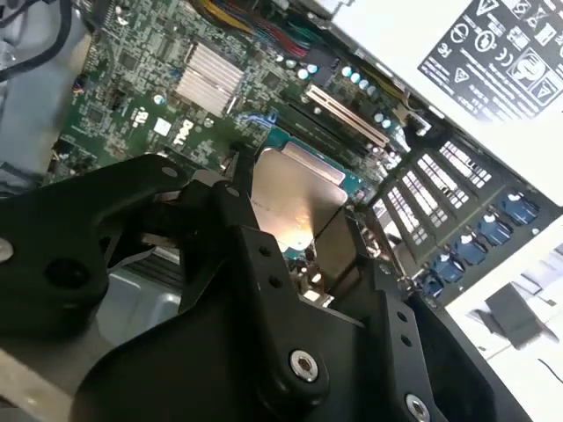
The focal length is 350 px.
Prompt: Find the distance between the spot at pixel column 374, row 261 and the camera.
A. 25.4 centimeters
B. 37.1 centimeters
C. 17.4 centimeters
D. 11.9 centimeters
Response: D

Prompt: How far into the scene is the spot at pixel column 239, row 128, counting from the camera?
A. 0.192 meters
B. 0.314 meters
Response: B

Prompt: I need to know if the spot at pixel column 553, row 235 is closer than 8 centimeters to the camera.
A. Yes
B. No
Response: B

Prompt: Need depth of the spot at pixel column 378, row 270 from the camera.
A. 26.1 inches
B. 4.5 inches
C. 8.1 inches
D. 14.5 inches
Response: B

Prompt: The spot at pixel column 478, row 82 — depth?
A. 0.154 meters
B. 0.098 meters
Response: A

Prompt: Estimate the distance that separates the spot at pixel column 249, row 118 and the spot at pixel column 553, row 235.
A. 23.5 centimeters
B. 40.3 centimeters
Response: A

